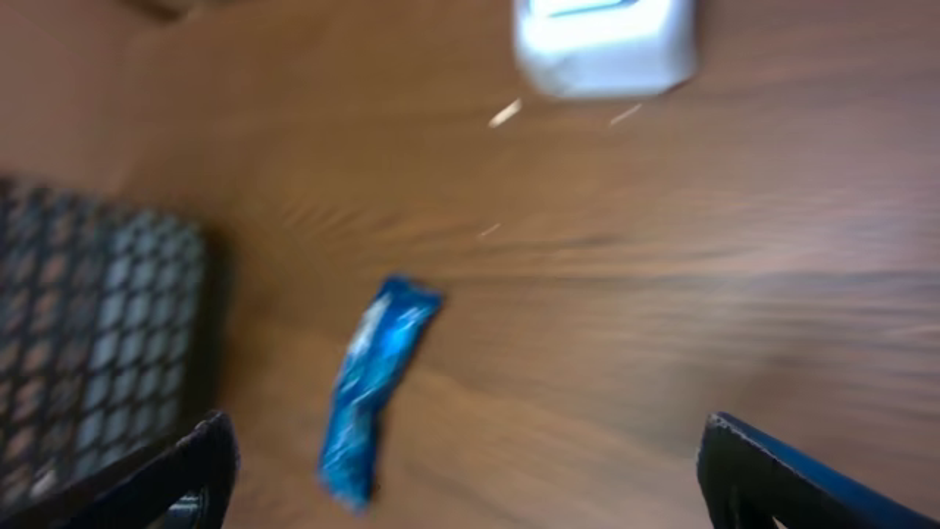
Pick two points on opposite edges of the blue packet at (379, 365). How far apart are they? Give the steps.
Actual size ≈ 18.2 cm
Endpoints: (332, 493), (410, 282)
Size in the image = √((410 − 332)² + (493 − 282)²) = 225 px
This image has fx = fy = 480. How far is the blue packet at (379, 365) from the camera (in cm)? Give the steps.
Depth = focal length × actual size / size in the image = 480 × 18.2 / 225 = 38.8 cm
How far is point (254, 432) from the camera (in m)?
0.489
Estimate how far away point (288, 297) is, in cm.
48.0
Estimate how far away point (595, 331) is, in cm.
30.6
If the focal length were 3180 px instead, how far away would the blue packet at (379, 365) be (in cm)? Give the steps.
Depth = focal length × actual size / size in the image = 3180 × 18.2 / 225 = 257.2 cm
